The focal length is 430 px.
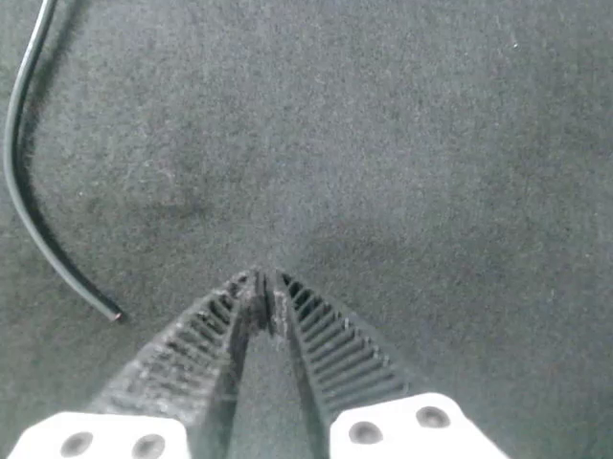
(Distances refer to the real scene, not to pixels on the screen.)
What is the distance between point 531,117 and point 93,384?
0.177 m

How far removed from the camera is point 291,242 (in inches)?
5.92

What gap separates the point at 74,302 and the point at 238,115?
8.5 cm

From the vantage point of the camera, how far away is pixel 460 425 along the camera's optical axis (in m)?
0.075

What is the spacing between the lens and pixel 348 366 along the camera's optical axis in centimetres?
9.2

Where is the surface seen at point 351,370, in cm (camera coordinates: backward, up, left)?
(-9.1, -3.1, -1.0)

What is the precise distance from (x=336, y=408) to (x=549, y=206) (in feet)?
0.373

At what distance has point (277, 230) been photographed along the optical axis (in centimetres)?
15.0

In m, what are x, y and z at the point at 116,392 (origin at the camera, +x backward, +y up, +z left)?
(-0.084, -0.033, 0.035)

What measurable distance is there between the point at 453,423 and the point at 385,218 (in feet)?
0.276

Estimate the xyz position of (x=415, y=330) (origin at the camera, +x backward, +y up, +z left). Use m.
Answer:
(-0.150, -0.037, -0.039)

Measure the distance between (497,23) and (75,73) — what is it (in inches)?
5.87

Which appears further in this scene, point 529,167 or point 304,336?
point 529,167

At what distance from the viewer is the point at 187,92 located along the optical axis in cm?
15.2

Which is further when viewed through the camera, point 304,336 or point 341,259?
point 341,259

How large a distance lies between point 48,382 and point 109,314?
0.101ft

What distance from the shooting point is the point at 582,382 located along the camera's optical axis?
15.0 cm

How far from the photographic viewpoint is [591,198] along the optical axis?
15.3 cm

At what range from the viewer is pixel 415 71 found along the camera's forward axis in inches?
6.05

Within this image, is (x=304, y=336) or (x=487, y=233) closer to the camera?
(x=304, y=336)

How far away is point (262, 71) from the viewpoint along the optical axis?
15.3 centimetres
